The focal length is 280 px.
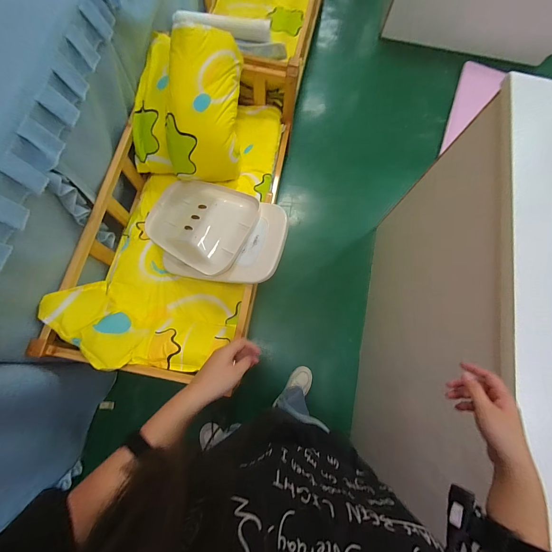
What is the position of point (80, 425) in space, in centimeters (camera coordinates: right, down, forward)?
(-80.7, 61.8, 115.8)

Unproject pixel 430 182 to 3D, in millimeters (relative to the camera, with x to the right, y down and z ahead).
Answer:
(603, -367, 1095)

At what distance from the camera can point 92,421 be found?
124.1 cm

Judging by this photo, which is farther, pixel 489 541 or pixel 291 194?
pixel 291 194

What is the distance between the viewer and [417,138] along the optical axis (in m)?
1.83

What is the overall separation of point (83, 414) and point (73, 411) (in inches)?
3.32

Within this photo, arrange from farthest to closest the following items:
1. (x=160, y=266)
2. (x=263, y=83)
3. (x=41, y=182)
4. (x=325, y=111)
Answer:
(x=325, y=111) > (x=263, y=83) > (x=160, y=266) > (x=41, y=182)

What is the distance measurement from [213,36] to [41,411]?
1.43 meters

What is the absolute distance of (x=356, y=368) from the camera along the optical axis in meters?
1.41

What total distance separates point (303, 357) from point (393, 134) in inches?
62.34

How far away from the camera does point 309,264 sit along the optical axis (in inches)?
62.07

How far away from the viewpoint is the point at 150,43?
47.23 inches

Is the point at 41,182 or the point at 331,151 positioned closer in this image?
the point at 41,182

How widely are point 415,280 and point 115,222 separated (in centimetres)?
127.6

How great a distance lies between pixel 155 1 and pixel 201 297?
1.25m

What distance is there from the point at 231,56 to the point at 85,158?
65.9cm

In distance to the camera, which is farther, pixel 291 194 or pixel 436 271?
pixel 291 194

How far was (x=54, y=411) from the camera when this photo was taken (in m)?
0.98

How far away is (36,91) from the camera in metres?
0.73

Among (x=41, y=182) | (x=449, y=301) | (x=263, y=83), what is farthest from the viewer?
(x=263, y=83)

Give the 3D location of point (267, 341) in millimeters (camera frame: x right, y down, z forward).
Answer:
(-44, 348, 1482)

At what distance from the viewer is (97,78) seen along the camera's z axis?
0.91 m

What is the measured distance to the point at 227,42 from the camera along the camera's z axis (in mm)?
1048
